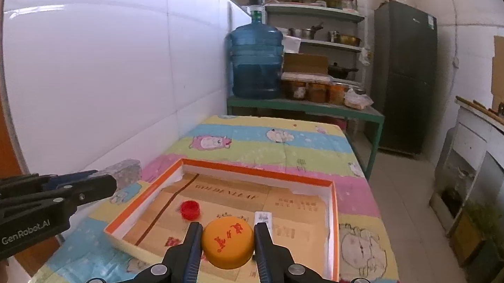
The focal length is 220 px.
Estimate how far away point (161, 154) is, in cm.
53.7
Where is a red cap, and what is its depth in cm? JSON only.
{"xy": [190, 210], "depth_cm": 32.2}
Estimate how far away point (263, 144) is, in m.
0.57
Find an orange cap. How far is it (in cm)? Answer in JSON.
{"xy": [226, 241], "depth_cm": 11.1}
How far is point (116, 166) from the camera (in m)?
0.18
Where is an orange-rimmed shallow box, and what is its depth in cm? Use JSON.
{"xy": [300, 203], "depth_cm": 34.6}
